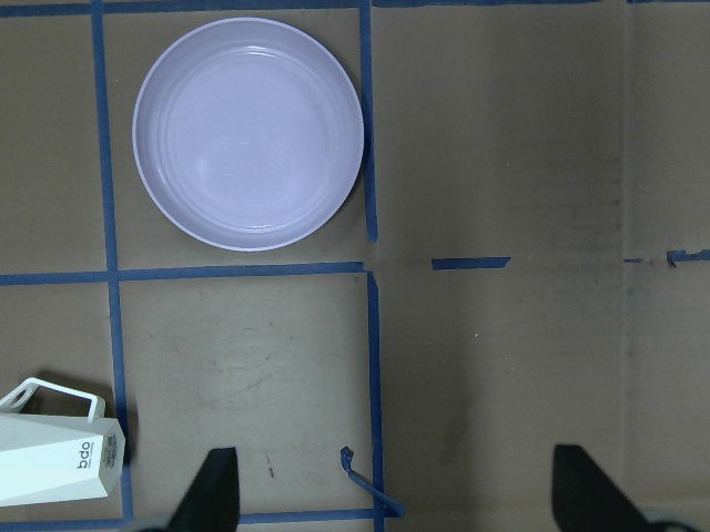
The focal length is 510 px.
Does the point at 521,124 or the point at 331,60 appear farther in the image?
the point at 521,124

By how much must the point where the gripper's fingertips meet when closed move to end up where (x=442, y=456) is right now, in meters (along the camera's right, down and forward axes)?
(0.067, 0.125, 0.332)

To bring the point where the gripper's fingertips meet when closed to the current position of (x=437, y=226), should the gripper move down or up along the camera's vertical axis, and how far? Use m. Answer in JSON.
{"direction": "up", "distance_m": 0.094}

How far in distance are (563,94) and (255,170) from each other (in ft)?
0.957

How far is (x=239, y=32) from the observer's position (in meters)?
0.446

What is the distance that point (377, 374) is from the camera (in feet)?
1.594

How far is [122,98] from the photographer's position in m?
0.463

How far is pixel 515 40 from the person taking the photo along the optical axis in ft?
1.541

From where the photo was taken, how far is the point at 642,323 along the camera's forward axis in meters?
0.491

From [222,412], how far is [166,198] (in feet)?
0.671

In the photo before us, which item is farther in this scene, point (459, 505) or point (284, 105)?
point (459, 505)

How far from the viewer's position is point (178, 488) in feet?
1.601

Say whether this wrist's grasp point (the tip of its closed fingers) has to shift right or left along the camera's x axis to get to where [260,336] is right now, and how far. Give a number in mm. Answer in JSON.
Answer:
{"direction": "left", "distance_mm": 105}

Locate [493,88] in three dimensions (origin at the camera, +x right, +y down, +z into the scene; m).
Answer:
(0.123, -0.163, 0.472)

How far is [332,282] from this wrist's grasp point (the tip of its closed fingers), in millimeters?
324

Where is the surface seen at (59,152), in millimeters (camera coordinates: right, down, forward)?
(-273, -103, 465)

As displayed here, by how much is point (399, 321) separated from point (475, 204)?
0.428 feet

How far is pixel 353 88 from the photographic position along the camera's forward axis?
0.446 metres

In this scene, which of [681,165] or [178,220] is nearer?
[178,220]

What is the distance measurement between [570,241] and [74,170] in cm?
46.3

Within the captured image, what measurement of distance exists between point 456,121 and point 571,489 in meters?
0.391

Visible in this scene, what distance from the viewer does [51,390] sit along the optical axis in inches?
18.81

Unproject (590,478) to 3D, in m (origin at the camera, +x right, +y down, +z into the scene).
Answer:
(0.056, 0.052, 0.125)

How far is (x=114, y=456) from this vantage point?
1.476ft

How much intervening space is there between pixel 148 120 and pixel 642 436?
1.799ft
